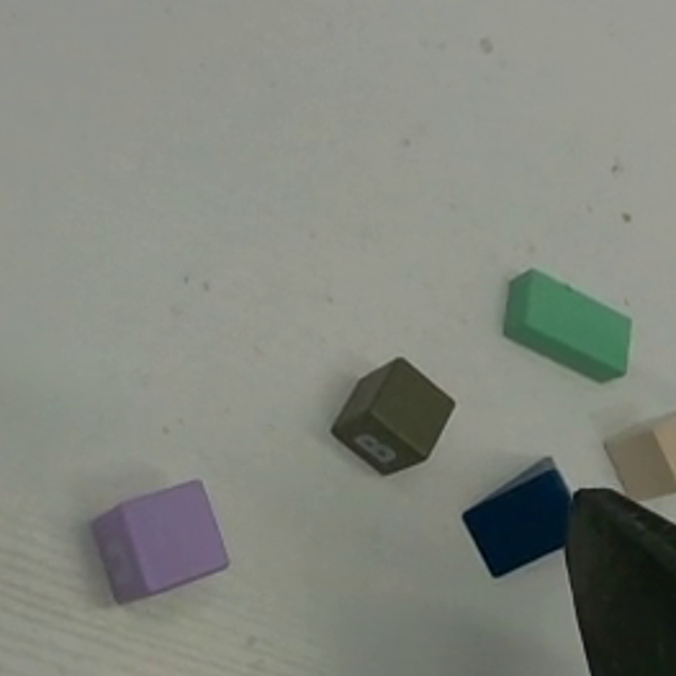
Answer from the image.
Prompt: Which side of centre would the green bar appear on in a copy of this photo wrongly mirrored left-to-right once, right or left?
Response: Left.

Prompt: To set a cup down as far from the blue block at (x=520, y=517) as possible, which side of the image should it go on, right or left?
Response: Left.

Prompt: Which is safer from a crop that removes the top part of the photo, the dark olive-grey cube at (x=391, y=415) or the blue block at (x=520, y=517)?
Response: The blue block.

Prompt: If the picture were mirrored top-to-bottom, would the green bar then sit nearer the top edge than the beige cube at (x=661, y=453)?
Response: No.

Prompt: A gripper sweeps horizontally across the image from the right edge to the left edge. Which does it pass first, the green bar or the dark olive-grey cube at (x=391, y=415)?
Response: The green bar.

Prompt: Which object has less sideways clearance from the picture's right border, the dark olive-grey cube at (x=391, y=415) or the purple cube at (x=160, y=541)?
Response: The dark olive-grey cube.

